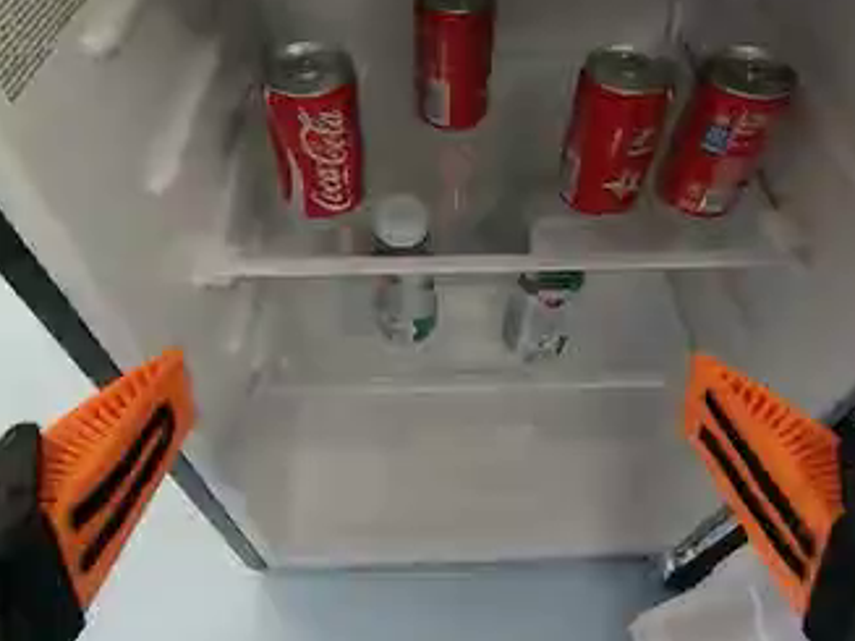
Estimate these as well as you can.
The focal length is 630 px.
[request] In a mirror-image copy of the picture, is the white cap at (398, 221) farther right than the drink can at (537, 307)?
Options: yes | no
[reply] yes
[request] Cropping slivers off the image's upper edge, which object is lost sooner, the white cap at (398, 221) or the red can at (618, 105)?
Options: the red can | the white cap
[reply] the red can
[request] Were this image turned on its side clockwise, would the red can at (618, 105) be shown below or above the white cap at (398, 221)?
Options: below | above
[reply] below
